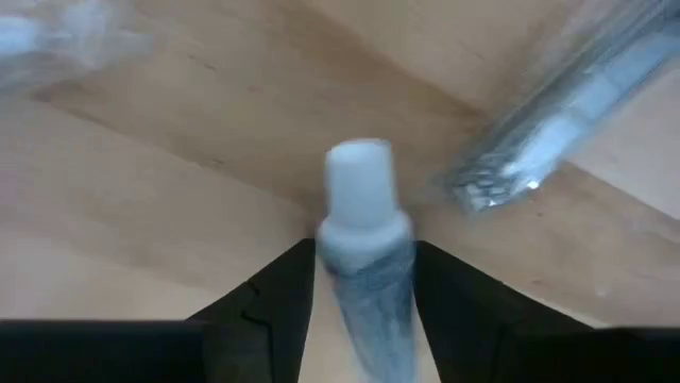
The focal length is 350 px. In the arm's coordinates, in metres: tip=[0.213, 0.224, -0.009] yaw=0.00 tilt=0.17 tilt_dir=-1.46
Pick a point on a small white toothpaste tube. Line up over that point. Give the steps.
Small white toothpaste tube: pixel (364, 245)
Going straight down, the gripper lands at: (368, 244)
Offset right in the image: about -0.003 m
Offset up in the image: about 0.007 m
Image right, in the arm's axes = (cos(yaw), sin(yaw)) = (cos(0.00), sin(0.00)) = (1.000, 0.000)
Image up, in the arm's axes = (-sin(yaw), cos(yaw)) = (0.000, 1.000)
Move = offset right * image right + offset up * image up = -0.003 * (1.000, 0.000) + 0.007 * (0.000, 1.000) = (-0.003, 0.007) m
Goal = tip + move = (0.213, 0.224) + (-0.003, 0.007) = (0.210, 0.231) m
Length of the move = sqrt((-0.003)^2 + 0.007^2) = 0.008 m
Lined up to begin with (within 0.02 m)? 0.008 < 0.02, so yes
